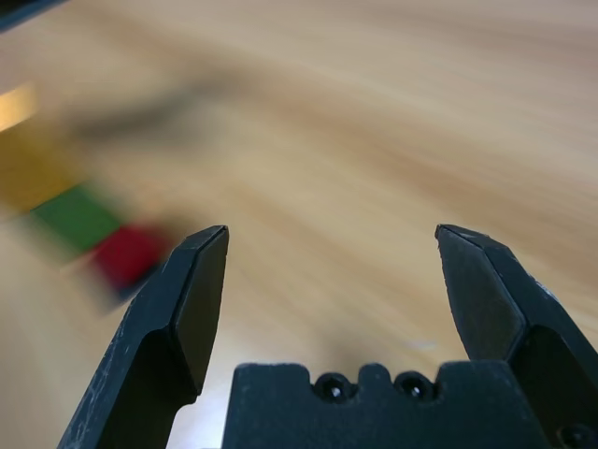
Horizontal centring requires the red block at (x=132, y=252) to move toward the right.
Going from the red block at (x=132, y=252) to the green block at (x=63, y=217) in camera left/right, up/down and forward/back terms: 0.025 metres to the left, 0.023 metres up and 0.036 metres back.
